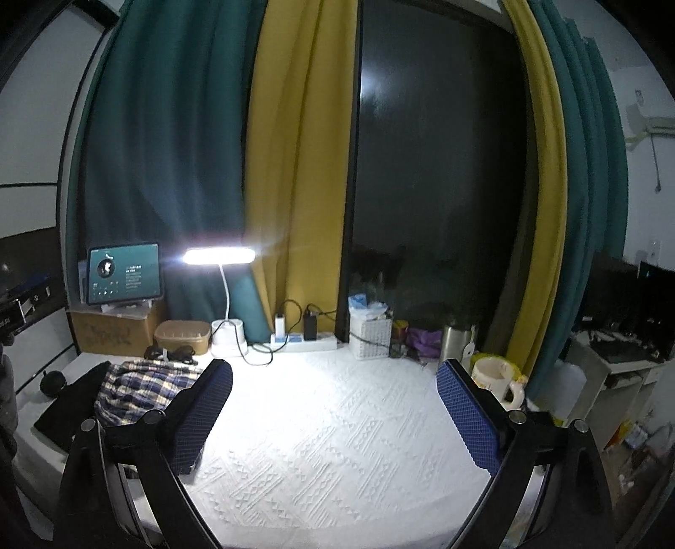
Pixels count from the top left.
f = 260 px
[request] What distance is the table at (329, 427) from the camera at?
1. 123.5 cm
2. 73.8 cm
3. 206.7 cm
4. 44.1 cm
[reply] 4
[request] depth from camera for the surface at (429, 171)
1. 73.3 cm
2. 137.0 cm
3. 39.3 cm
[reply] 1
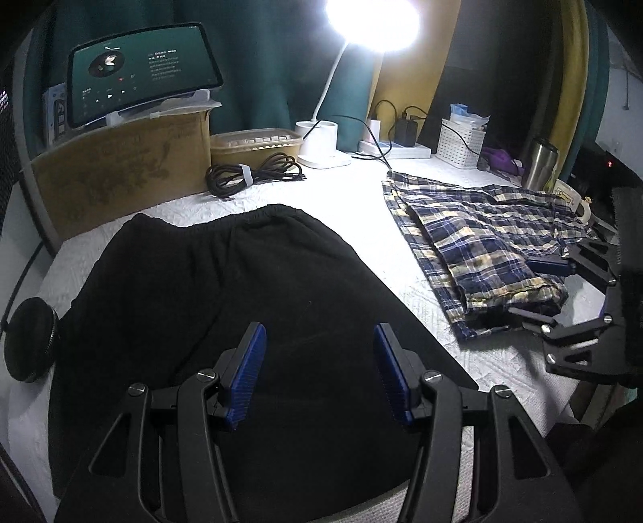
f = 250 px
[request] What distance is the white basket at (460, 146) from the camera at?
1. 50.3 cm
2. 22.9 cm
3. 242.5 cm
4. 110.5 cm
[reply] 1
[request] depth from camera for the power strip at (398, 150)
1. 51.3 cm
2. 79.2 cm
3. 33.2 cm
4. 21.5 cm
[reply] 1
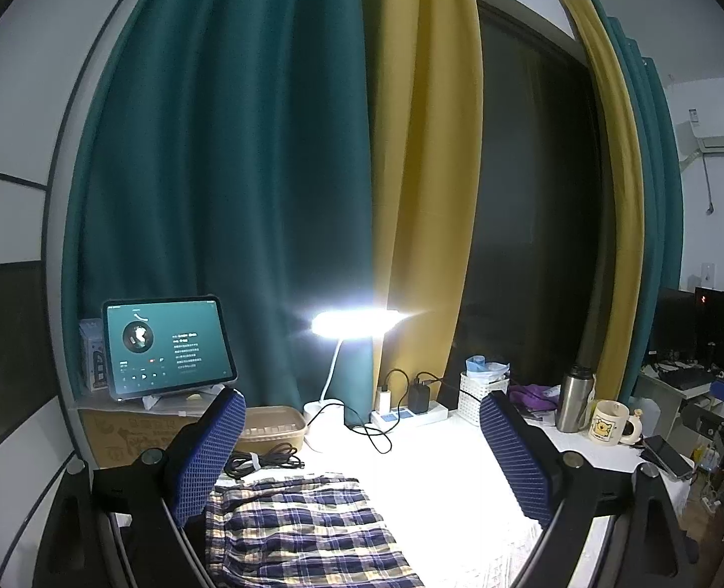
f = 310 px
[request] What distance is the beige container at (273, 423) from the camera at?
1. 56.2 cm
2. 15.2 cm
3. 108.1 cm
4. 29.2 cm
[reply] 1
[request] depth from camera for the surface at (514, 346)
1. 60.8 cm
2. 41.2 cm
3. 27.9 cm
4. 89.8 cm
[reply] 4
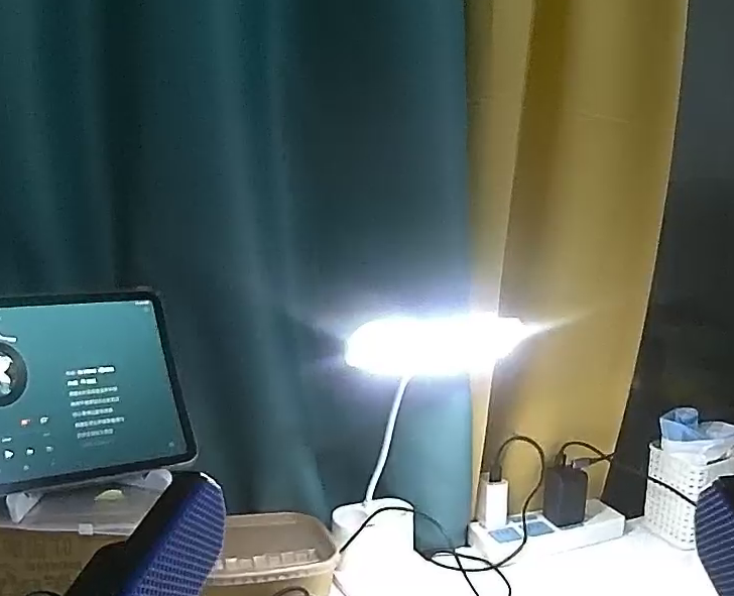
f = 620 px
[request] What distance is the surface at (366, 451) from the camera at?
1. 15.4 cm
2. 7.6 cm
3. 64.3 cm
4. 31.5 cm
[reply] 3
[request] depth from camera for the surface at (419, 394)
1. 106.5 cm
2. 59.4 cm
3. 33.1 cm
4. 191.2 cm
[reply] 2
